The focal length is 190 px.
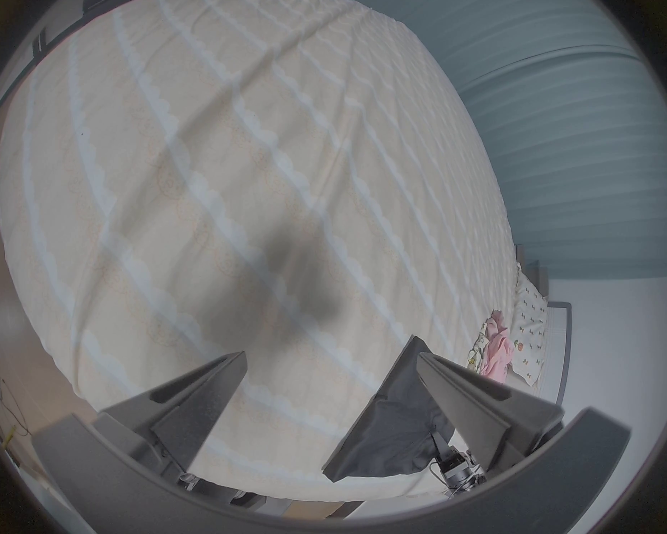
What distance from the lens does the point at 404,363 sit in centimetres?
23.9

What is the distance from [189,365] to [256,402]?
67 millimetres

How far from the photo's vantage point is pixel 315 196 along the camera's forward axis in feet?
0.573

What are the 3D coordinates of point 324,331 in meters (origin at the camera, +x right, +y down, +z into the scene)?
(-0.009, 0.064, 0.179)

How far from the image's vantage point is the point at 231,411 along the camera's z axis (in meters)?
0.124

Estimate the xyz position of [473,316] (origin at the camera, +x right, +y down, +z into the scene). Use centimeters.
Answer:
(36.9, 13.1, 41.4)

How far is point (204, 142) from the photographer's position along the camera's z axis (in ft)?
0.379

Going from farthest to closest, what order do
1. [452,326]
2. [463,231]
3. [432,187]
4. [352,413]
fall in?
[463,231] > [452,326] > [432,187] > [352,413]

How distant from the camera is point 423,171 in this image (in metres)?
0.291

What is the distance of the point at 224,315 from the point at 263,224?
8.0 cm

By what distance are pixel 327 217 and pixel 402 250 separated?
12.1 cm

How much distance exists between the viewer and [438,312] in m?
0.303

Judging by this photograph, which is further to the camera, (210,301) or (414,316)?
(414,316)

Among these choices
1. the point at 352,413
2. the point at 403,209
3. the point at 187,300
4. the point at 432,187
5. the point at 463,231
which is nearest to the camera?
the point at 187,300

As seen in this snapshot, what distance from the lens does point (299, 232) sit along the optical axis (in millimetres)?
165

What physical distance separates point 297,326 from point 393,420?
0.713 ft

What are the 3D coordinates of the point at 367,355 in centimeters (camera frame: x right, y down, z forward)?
(4.2, 10.6, 21.0)

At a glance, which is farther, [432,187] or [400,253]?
[432,187]

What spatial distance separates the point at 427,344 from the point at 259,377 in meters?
0.267

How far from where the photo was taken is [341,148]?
0.192 m

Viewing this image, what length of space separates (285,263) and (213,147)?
118 millimetres

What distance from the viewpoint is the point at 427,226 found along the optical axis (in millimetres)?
285
